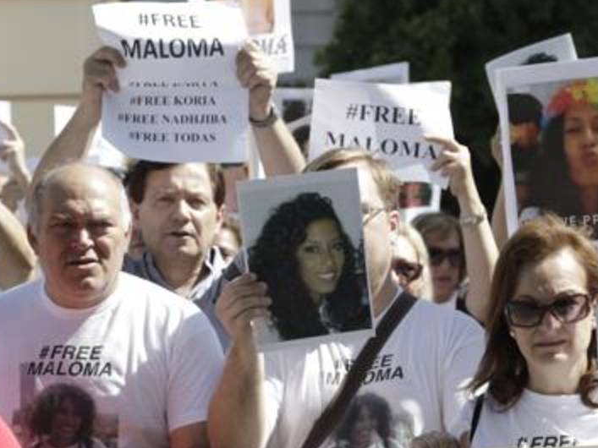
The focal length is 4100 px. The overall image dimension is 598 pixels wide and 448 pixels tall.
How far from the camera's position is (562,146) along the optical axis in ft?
35.7

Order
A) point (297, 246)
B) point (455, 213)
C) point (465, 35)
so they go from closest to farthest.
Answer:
point (297, 246)
point (455, 213)
point (465, 35)

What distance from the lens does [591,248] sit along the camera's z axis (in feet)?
29.1

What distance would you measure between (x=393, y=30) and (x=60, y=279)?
39.9 m

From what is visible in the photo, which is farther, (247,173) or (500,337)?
(247,173)

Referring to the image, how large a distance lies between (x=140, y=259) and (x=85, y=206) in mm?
1835

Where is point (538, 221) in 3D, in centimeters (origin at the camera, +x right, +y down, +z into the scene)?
(52, 0, 896)

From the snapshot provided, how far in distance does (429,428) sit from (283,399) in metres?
0.37

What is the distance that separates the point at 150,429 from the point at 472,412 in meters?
0.84

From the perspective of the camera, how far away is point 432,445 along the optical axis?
841 centimetres

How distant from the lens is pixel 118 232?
935cm

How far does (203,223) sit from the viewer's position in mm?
10917

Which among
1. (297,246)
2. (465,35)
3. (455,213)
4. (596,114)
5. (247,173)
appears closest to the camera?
(297,246)

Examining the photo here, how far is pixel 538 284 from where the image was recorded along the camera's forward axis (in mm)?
8704

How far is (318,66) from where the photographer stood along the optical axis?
50787 mm

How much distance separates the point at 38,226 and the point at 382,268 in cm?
81

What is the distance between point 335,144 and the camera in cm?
1375

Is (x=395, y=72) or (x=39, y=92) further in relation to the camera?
(x=39, y=92)

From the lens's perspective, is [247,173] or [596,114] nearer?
[596,114]

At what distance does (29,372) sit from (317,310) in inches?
39.3

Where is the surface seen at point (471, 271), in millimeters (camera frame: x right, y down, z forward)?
(457, 127, 10879)

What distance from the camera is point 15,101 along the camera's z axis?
5136cm

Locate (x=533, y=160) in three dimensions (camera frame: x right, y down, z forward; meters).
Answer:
(0.62, -0.17, 10.91)
